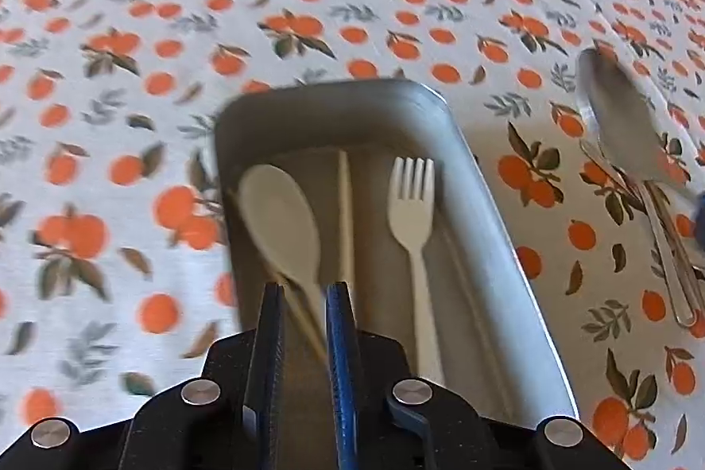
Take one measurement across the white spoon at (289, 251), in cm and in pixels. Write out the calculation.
True size ≈ 2.8 cm
Edges: (267, 262), (318, 238)
Size in the image = √((318 − 267)² + (262 − 238)²) = 56 px
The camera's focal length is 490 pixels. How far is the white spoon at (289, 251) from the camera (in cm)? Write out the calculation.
Depth = focal length × true size ÷ size in the image = 490 × 2.8 ÷ 56 = 24.5 cm
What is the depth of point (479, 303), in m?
0.235
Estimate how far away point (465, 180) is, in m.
0.236
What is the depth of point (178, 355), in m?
0.217
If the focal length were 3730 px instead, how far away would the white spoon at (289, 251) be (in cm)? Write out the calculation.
Depth = focal length × true size ÷ size in the image = 3730 × 2.8 ÷ 56 = 186.5 cm
